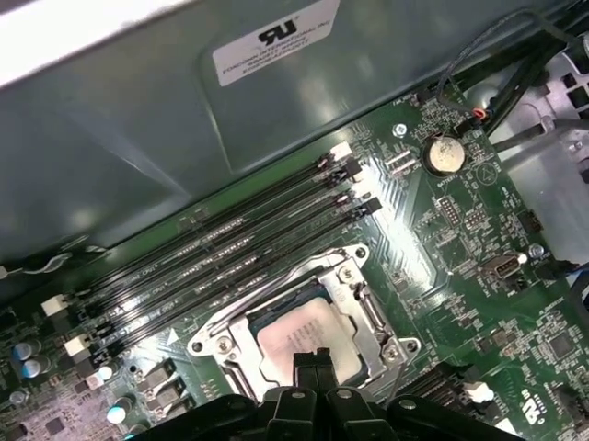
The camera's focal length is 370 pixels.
The range from the camera to the cpu cover at pixel <359, 293> is 18.3 cm.
From the lens, the surface at <451, 231> is about 19.6 cm away.
From the look of it, the surface at <241, 120> is 11.6 cm from the camera.
The image puts the surface at <85, 166> at a depth of 9.0 cm.
Along the camera's viewing axis, the surface at <253, 424> is 9.7 cm out.
Of the surface at <186, 94> and the surface at <298, 317>, nearest the camera position is the surface at <186, 94>.
